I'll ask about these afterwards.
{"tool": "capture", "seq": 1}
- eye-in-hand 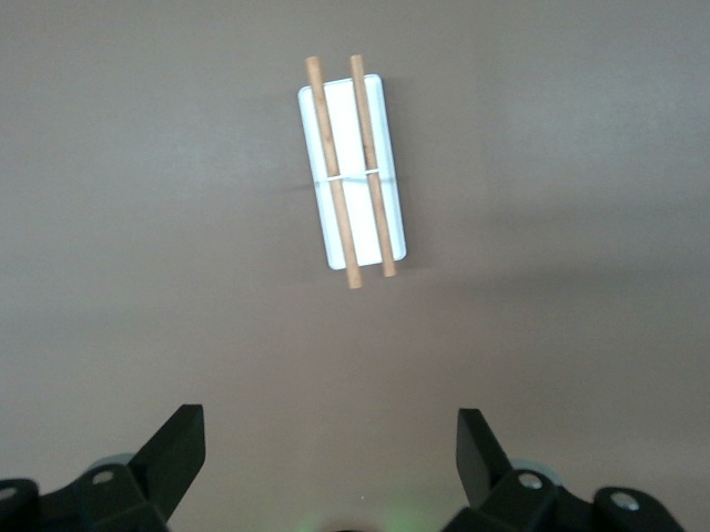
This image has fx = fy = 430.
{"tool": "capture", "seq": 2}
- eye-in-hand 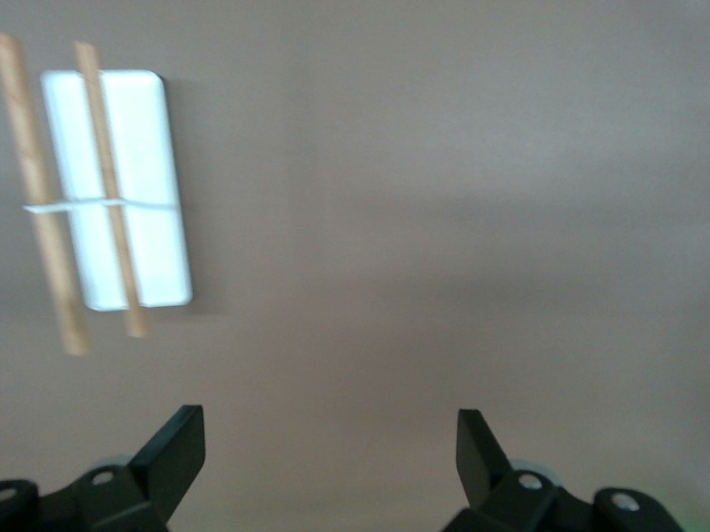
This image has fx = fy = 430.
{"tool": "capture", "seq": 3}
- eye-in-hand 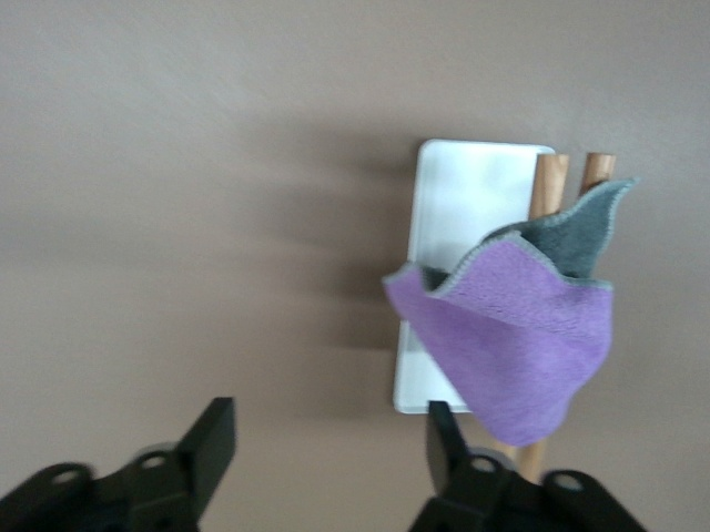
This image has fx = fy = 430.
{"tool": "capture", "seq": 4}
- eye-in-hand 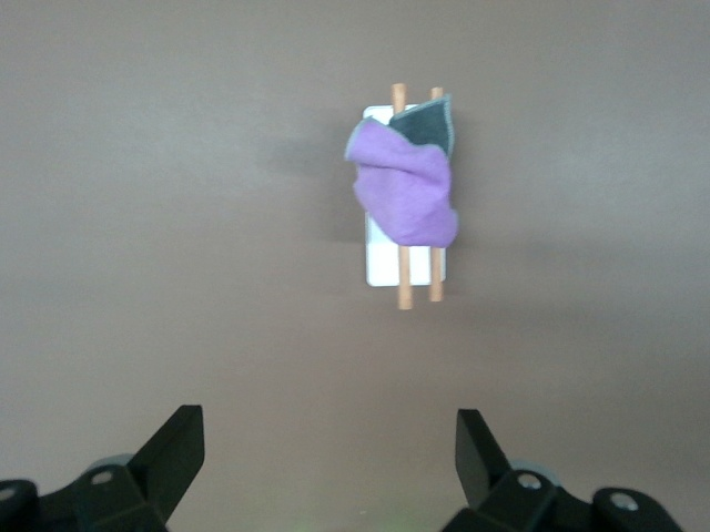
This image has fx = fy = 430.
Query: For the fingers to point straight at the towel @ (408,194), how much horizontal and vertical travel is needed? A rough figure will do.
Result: right 2 inches; up 5 inches
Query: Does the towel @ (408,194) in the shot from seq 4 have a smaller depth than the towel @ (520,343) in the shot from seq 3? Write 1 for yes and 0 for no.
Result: 0
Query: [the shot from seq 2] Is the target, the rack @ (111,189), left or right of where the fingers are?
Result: left
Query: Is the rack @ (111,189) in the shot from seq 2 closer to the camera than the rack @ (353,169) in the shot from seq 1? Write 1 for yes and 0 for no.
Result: 1
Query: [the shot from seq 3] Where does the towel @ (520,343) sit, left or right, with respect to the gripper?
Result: right
